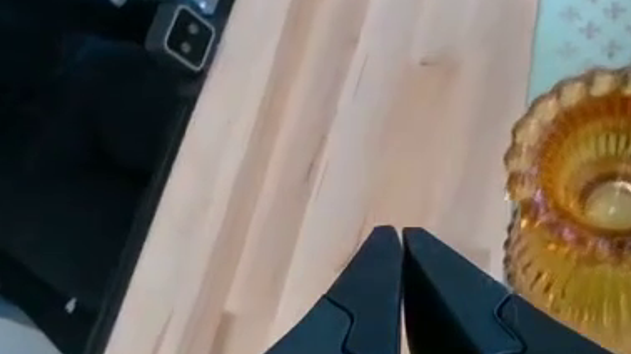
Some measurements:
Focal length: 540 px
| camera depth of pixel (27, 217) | 80.1 centimetres |
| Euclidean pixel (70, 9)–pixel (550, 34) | 73.8 centimetres |
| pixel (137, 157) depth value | 77.9 centimetres |
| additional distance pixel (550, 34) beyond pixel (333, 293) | 27.0 centimetres |
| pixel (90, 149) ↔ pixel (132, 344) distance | 44.6 centimetres |
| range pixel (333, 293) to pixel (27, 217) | 83.2 centimetres |
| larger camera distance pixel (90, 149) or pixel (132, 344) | Pixel (90, 149) |
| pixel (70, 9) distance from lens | 84.2 centimetres |
